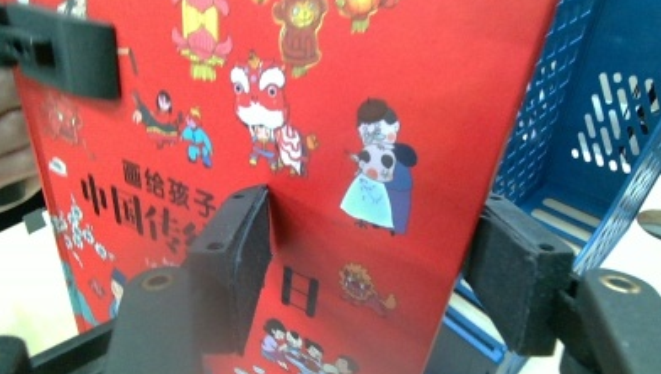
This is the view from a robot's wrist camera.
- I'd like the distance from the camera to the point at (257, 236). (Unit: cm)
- 8 cm
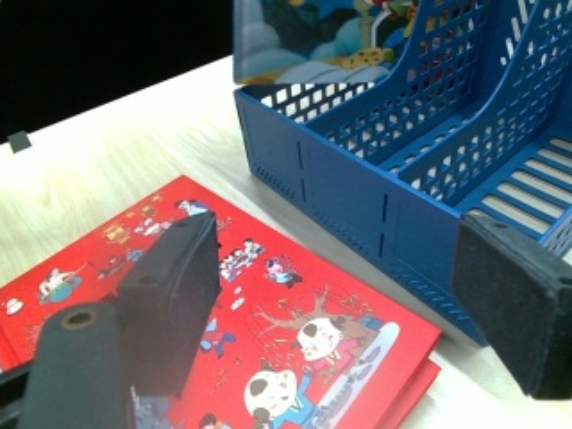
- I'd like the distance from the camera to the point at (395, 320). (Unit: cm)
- 22 cm
